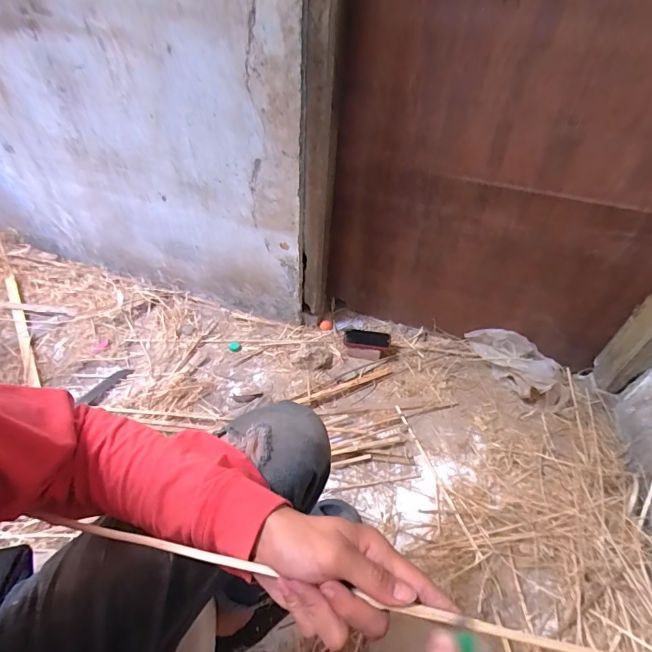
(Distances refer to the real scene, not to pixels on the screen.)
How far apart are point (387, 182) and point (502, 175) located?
0.842ft

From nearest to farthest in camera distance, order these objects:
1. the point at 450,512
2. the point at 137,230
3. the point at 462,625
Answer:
1. the point at 462,625
2. the point at 450,512
3. the point at 137,230

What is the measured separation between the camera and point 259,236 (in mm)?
1067

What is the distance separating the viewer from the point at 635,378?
3.286 feet

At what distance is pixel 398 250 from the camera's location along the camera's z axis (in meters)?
1.079

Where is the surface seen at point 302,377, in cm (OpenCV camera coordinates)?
(-6.5, 14.3, 110.5)

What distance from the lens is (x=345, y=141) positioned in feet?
2.996

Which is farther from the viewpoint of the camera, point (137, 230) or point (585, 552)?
point (137, 230)

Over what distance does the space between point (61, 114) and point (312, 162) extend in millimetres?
719

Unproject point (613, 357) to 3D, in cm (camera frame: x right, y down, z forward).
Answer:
(73.8, 8.1, 101.6)

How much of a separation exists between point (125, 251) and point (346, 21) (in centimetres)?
93.5

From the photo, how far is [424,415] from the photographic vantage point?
3.408ft

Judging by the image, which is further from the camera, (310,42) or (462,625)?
(310,42)

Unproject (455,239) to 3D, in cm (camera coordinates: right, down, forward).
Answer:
(33.1, -22.2, 100.9)

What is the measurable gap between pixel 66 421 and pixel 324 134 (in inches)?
28.49

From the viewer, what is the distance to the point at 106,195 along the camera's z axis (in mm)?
1174

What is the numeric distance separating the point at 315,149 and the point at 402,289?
48.2 cm

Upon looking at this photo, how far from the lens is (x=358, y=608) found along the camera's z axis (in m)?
0.282

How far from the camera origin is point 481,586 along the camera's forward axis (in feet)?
2.501

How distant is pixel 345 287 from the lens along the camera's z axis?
1.238m

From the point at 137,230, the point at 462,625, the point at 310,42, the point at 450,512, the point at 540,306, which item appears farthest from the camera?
the point at 137,230

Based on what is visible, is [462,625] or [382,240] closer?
[462,625]

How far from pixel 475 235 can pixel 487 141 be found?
0.727ft
